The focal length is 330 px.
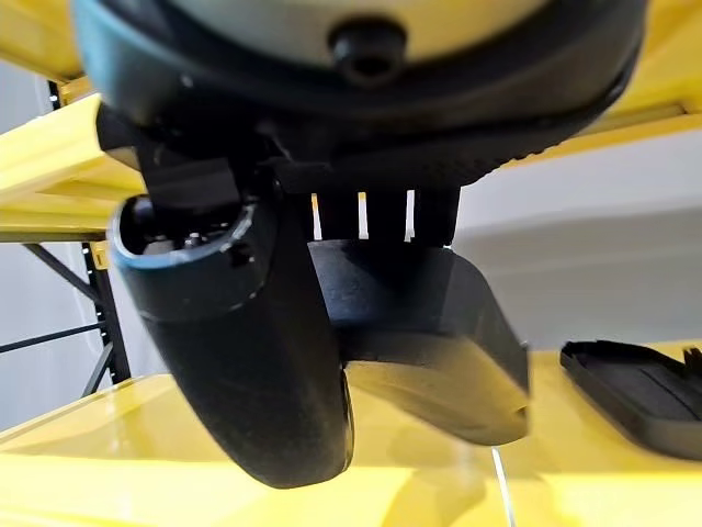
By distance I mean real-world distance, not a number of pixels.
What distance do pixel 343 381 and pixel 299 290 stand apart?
35 millimetres

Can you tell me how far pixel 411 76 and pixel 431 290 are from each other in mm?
64

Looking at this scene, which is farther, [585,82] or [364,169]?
[364,169]

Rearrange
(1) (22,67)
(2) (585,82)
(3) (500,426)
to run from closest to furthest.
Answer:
(2) (585,82) < (3) (500,426) < (1) (22,67)

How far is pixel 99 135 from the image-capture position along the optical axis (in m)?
0.062

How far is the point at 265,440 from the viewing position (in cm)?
7.6

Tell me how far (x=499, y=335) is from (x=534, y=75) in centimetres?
8.7

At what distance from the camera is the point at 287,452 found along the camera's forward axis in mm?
79

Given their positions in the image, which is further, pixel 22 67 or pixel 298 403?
pixel 22 67

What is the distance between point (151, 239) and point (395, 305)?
0.062m

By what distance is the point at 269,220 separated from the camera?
6.1cm

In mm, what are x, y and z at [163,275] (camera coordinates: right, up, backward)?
(-31, 0, -55)

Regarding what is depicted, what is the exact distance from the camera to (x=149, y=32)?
4.1 centimetres

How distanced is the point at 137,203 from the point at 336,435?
2.68 inches

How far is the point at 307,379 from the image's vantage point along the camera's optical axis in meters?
0.071

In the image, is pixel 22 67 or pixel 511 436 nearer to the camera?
pixel 511 436

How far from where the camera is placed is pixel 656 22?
0.616 ft

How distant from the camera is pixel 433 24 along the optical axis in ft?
0.130

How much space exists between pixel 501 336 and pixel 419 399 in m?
0.036

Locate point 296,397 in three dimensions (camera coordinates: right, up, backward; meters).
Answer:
(-0.012, -0.027, -0.071)

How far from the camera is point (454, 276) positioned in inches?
4.13

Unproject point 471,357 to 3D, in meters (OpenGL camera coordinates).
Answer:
(0.036, -0.025, -0.097)

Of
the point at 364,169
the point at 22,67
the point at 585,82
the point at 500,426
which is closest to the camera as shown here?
the point at 585,82
